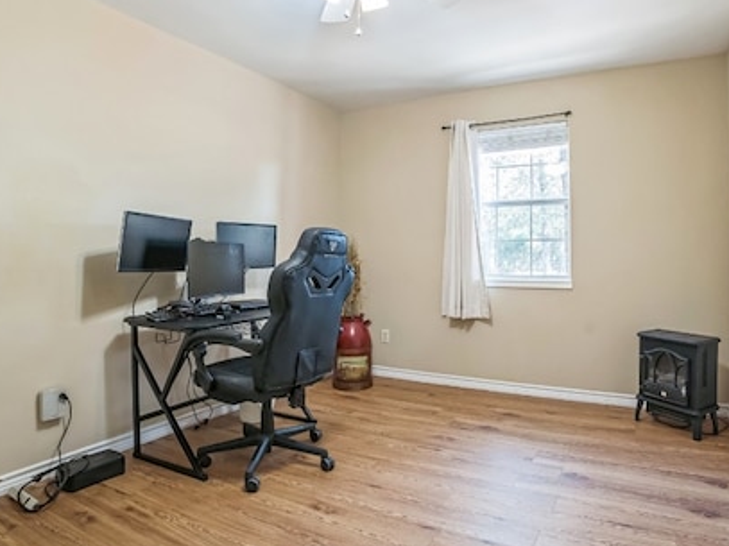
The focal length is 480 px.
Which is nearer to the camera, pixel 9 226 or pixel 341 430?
pixel 9 226

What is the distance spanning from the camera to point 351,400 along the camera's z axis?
12.3 feet

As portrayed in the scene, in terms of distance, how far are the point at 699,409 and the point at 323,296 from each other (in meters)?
2.31

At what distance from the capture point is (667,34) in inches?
108

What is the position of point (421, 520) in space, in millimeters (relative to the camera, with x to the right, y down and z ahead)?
(252, 1026, 2082)

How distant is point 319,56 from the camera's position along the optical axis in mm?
3277

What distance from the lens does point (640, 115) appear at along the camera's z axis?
326cm

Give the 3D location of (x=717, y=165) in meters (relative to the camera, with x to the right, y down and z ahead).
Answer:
(2.40, -0.73, 3.04)

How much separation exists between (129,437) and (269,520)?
1249 mm

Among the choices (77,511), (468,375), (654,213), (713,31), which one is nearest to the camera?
(77,511)

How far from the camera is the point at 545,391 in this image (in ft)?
12.1

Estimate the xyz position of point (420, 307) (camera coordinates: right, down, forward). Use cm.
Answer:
(51, 29, 424)

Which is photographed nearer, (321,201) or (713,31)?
(713,31)

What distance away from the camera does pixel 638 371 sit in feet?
10.8

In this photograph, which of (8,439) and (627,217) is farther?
(627,217)

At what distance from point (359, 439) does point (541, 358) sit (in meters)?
1.62

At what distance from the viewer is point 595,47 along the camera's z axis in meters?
2.97

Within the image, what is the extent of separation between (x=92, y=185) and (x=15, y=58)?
0.67 metres

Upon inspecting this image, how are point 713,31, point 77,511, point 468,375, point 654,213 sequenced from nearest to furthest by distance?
point 77,511
point 713,31
point 654,213
point 468,375

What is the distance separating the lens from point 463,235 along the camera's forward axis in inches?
153

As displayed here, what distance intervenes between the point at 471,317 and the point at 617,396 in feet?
3.92

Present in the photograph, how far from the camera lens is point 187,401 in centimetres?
317

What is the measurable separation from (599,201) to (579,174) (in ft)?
0.82
